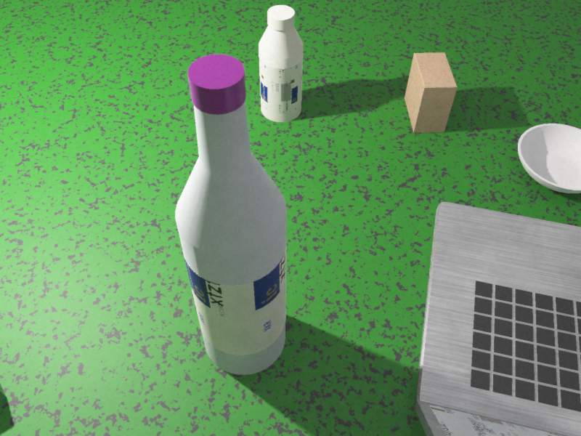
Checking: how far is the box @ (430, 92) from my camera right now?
66.4 centimeters.

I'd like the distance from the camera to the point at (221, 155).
32.9 centimeters.

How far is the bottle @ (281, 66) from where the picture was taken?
65.7 centimeters.

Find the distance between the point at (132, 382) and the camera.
50.7 centimeters.

